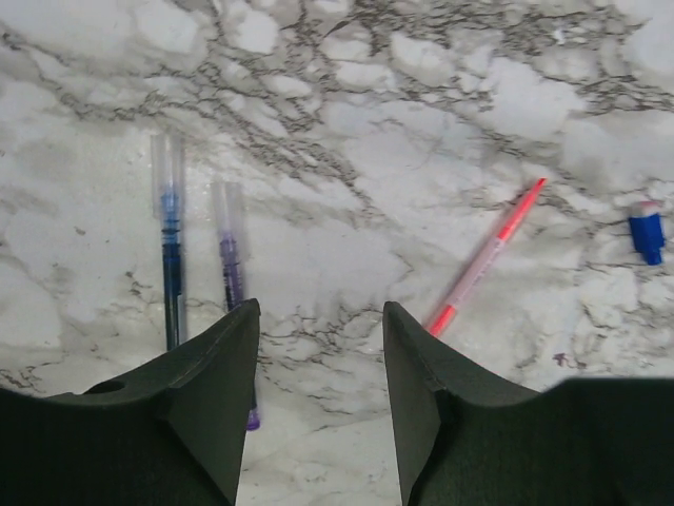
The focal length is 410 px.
Prompt: Sideways direction to move the gripper away from the pink pen at <495, 245>?
Response: left

Prompt: i want the blue pen at <166, 147> where the pink pen at <495, 245> is. how far left/right, up/down and forward/back in camera terms?
Response: 183mm right, 51mm down and 25mm forward

